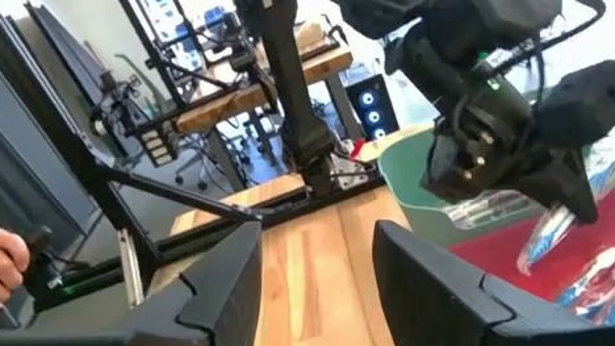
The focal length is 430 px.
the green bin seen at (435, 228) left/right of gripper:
right
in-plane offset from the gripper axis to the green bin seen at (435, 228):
right 15.9cm, down 17.8cm
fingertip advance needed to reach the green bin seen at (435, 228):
33.8cm
